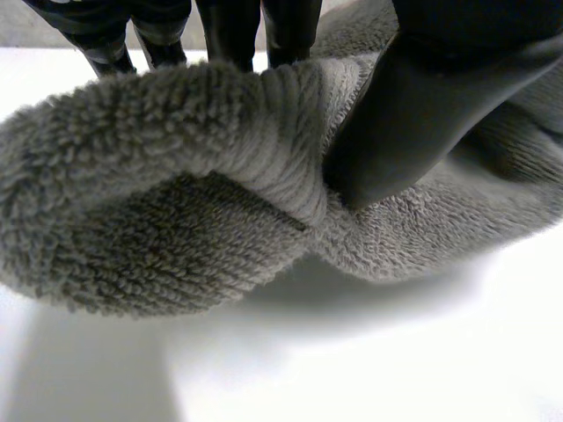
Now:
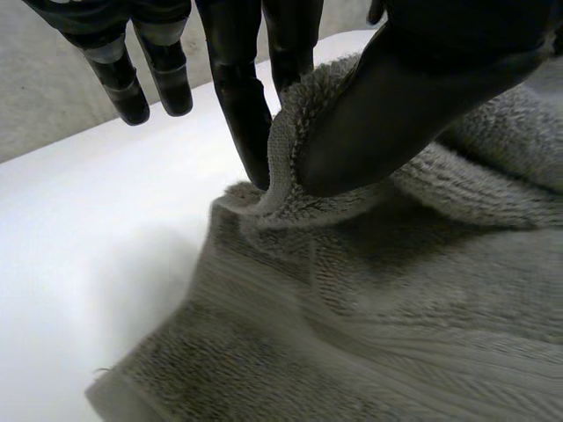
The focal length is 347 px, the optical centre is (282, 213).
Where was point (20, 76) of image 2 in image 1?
out of view
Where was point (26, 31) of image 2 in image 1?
out of view
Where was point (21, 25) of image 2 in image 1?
out of view
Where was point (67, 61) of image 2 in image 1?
out of view
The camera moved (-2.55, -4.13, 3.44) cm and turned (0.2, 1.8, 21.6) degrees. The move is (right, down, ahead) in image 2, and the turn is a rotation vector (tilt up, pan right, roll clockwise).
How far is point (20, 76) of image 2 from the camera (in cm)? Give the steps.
Match in image 1: out of view, so can't triangulate
Depth ≈ 50.7 cm
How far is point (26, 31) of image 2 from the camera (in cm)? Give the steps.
Match in image 1: out of view, so can't triangulate
Depth ≈ 49.5 cm
